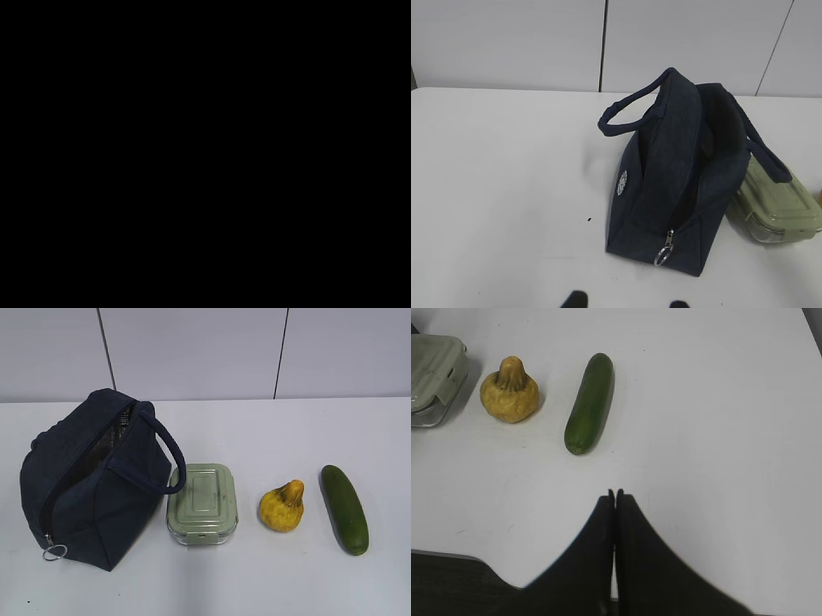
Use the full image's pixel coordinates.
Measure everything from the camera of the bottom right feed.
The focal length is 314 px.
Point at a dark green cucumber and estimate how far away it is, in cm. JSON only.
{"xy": [589, 402], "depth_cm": 39.8}
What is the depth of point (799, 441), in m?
0.406
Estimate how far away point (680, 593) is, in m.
0.063
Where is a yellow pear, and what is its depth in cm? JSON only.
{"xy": [508, 392], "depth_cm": 38.9}
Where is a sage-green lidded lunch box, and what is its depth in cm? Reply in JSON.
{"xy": [430, 369], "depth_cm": 40.2}
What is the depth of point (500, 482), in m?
0.378
